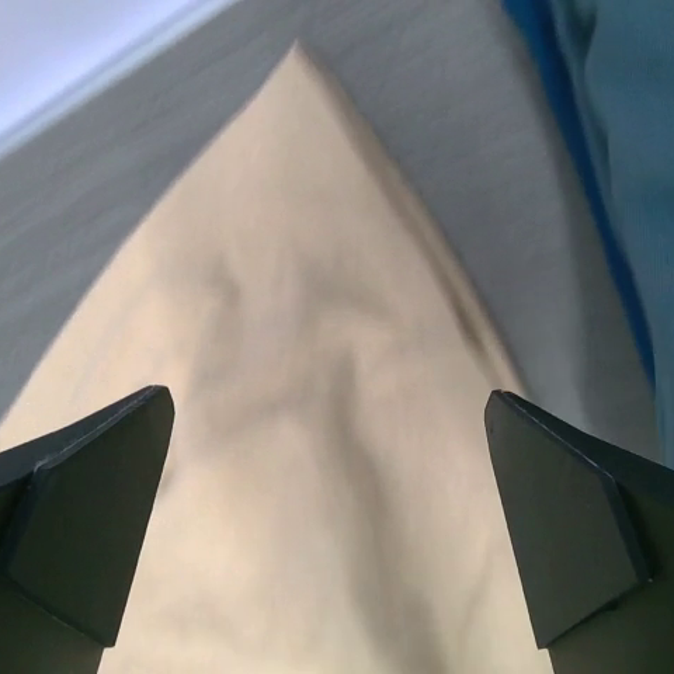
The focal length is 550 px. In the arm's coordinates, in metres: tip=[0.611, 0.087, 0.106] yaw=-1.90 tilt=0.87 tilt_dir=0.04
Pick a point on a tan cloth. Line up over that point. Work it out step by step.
Tan cloth: at (327, 534)
Going straight down, the gripper lands at: (405, 366)
Offset right in the picture ≈ -0.035 m
Offset up in the picture ≈ -0.079 m
Picture right, in the arm's axes = (cos(yaw), sin(yaw)) = (cos(-1.90), sin(-1.90)) = (-0.323, -0.946)
Picture up, in the arm's axes = (-sin(yaw), cos(yaw)) = (0.946, -0.323)
Move = offset right × picture right + offset up × picture up = -0.035 × (-0.323, -0.946) + (-0.079) × (0.946, -0.323) = (-0.063, 0.059) m
New position = tip + move = (0.611, 0.087) + (-0.063, 0.059) = (0.548, 0.146) m
Distance to move = √((-0.063)² + 0.059²) = 0.086 m
Lined up before moving (within 0.02 m)? 0.086 ≥ 0.02, so no
